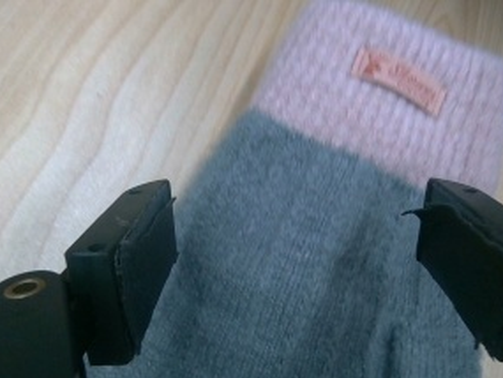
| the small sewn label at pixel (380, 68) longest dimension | 3.0 cm |
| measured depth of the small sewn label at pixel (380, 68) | 11.8 cm |
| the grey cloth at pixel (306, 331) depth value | 11.5 cm |
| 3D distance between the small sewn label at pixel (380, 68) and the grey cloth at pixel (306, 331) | 8.3 cm |
